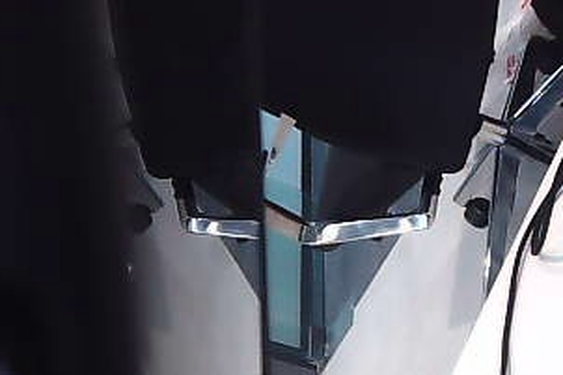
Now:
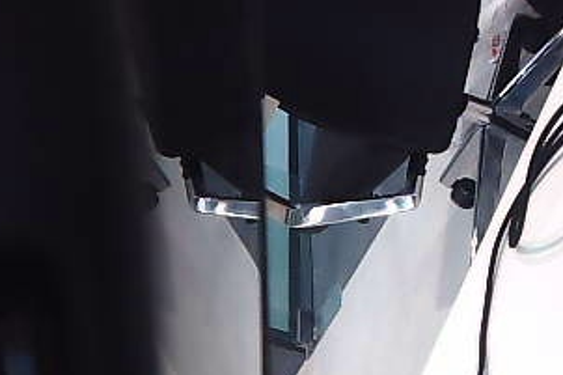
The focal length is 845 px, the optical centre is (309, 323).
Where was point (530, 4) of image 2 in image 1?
[545, 25]
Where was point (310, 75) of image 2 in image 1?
[326, 94]
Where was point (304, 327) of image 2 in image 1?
[316, 343]
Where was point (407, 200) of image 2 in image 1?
[421, 219]
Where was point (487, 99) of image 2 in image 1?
[502, 120]
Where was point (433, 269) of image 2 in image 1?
[446, 287]
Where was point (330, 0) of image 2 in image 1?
[348, 20]
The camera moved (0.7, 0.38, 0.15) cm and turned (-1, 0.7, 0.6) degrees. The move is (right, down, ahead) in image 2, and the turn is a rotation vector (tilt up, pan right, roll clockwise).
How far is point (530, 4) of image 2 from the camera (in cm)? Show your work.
In image 1: (545, 25)
Lens distortion: small
With the camera's turn undone = (545, 25) rotated by (1, -0.7, -0.6) degrees = (532, 7)
Disparity in y = 7 − 4 = 3 px, too small to triangulate
Depth by eye ≈ 183.6 cm
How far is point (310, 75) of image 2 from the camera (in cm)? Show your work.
In image 1: (326, 94)
Lens distortion: small
With the camera's turn undone = (326, 94) rotated by (1, -0.7, -0.6) degrees = (313, 78)
Disparity in x = 313 − 310 = 3 px, too small to triangulate
Depth by eye ≈ 144.0 cm
